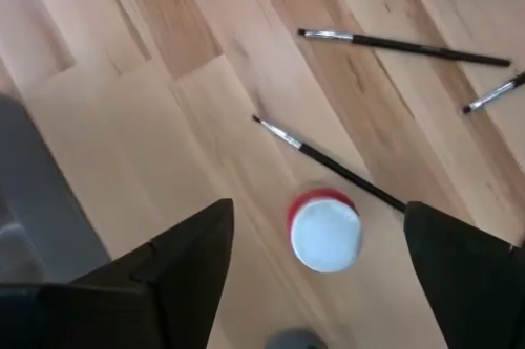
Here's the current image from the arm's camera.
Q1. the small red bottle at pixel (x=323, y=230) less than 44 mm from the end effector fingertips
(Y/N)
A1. Y.

